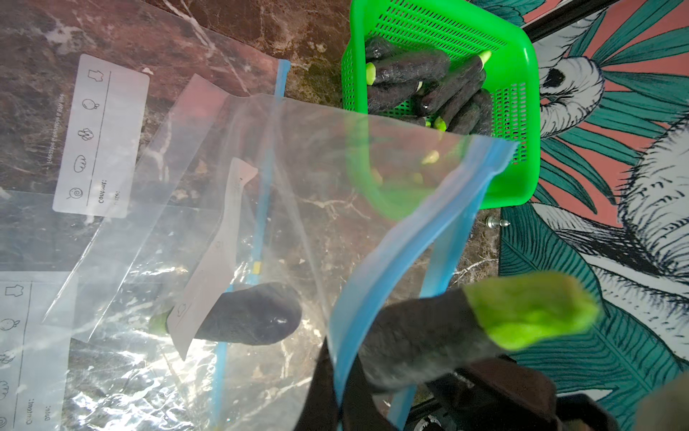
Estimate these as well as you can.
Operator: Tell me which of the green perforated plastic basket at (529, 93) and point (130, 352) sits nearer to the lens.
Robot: Closer: point (130, 352)
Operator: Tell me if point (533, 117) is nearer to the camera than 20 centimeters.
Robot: No
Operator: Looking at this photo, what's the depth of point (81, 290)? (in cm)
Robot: Around 23 centimeters.
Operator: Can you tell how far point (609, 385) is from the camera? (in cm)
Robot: That's 44 centimeters.
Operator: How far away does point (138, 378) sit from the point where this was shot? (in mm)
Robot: Roughly 248 millimeters from the viewpoint.
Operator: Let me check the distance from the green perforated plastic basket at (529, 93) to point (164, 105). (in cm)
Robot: 56 centimeters or so.
